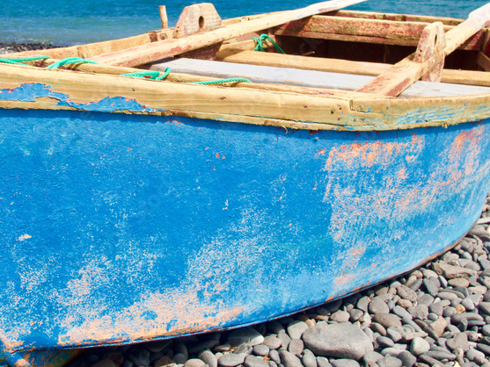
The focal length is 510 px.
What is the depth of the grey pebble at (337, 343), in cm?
240.2
